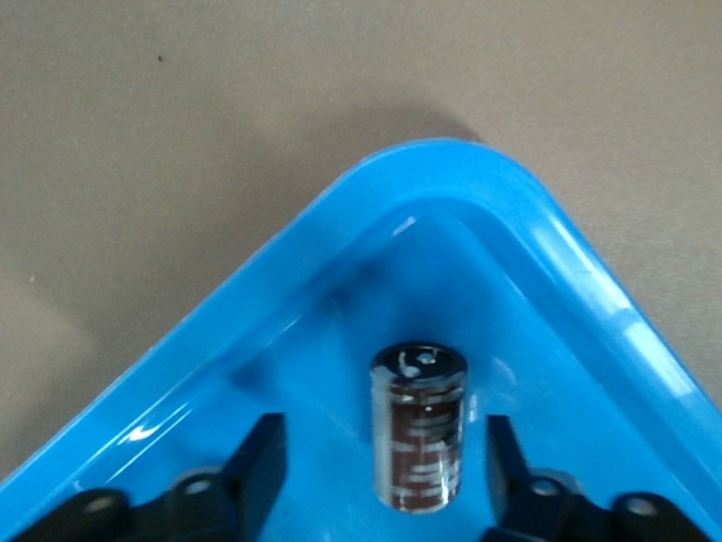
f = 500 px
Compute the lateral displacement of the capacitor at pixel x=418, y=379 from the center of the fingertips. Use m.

Right by 0.011 m.

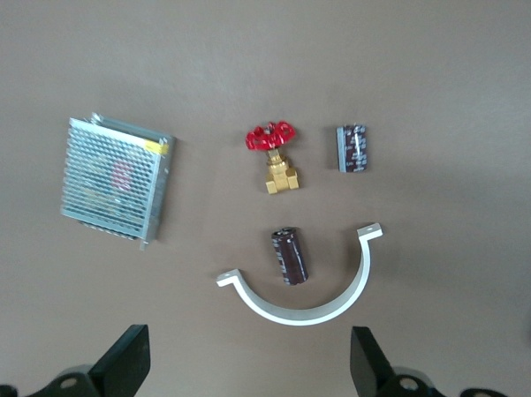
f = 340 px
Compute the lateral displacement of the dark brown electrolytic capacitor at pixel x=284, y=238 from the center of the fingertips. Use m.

Right by 0.025 m.

